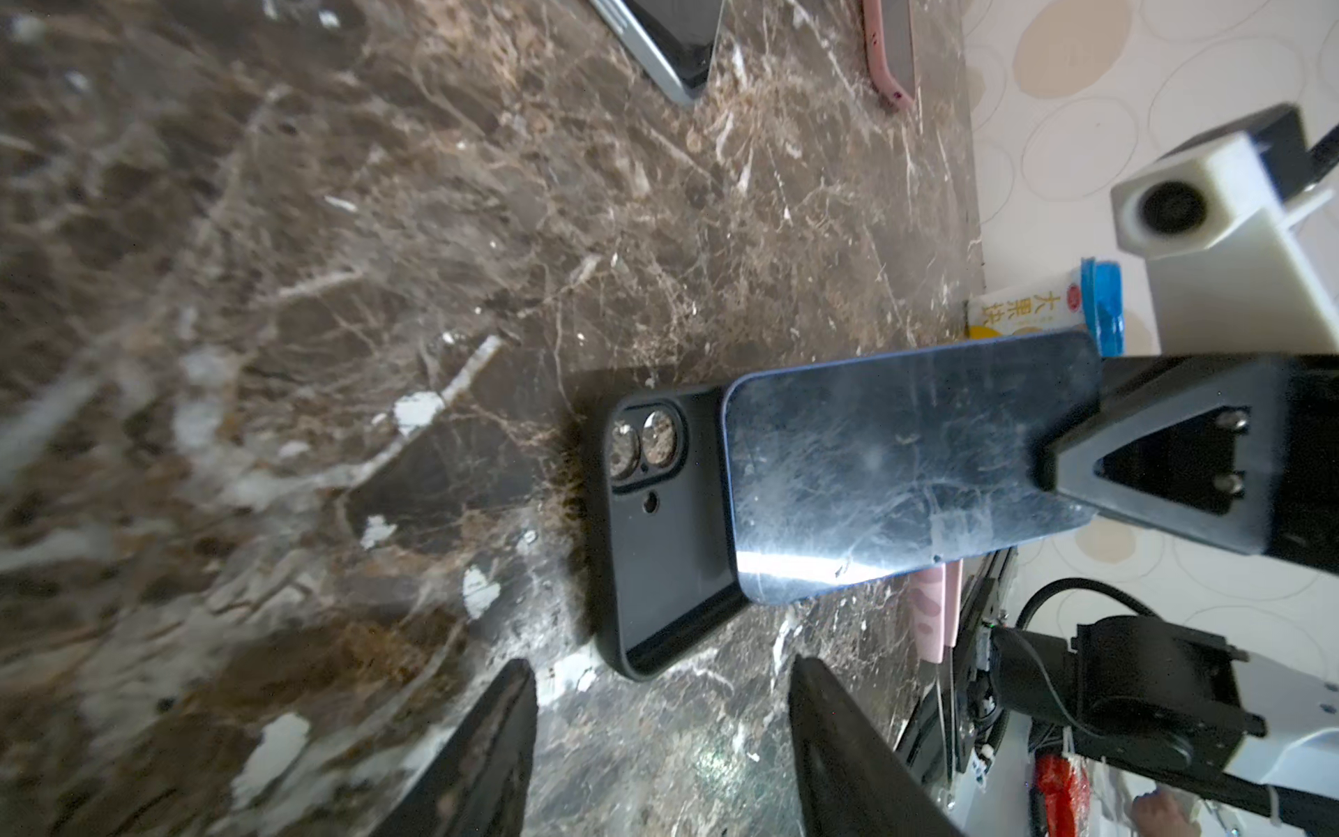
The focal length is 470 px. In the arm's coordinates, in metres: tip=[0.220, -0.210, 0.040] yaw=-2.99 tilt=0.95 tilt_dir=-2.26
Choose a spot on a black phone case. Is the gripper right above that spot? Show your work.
Black phone case: pixel (656, 566)
Going straight down, the gripper lands at: (560, 647)
Error right in the image ≈ 0.033 m
Error up in the image ≈ 0.014 m
Image right, in the arm's axes = (cos(yaw), sin(yaw)) = (cos(-2.99), sin(-2.99)) = (-0.989, -0.151)
Image up, in the arm's axes = (-sin(yaw), cos(yaw)) = (0.151, -0.989)
Move = error right × image right + error up × image up = 0.033 × (-0.989, -0.151) + 0.014 × (0.151, -0.989) = (-0.031, -0.019) m
New position = tip + move = (0.220, -0.210) + (-0.031, -0.019) = (0.189, -0.229) m
Distance to move = √((-0.031)² + (-0.019)²) = 0.036 m
Lined up (within 0.02 m)? 0.036 ≥ 0.02, so no
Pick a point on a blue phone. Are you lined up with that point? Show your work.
Blue phone: pixel (905, 464)
Going straight down, the gripper lands at: (560, 647)
Error right in the image ≈ 0.099 m
Error up in the image ≈ 0.043 m
Image right, in the arm's axes = (cos(yaw), sin(yaw)) = (cos(-2.99), sin(-2.99)) = (-0.989, -0.151)
Image up, in the arm's axes = (-sin(yaw), cos(yaw)) = (0.151, -0.989)
Move = error right × image right + error up × image up = 0.099 × (-0.989, -0.151) + 0.043 × (0.151, -0.989) = (-0.091, -0.057) m
New position = tip + move = (0.220, -0.210) + (-0.091, -0.057) = (0.129, -0.267) m
Distance to move = √((-0.091)² + (-0.057)²) = 0.107 m
Lined up (within 0.02 m)? 0.107 ≥ 0.02, so no
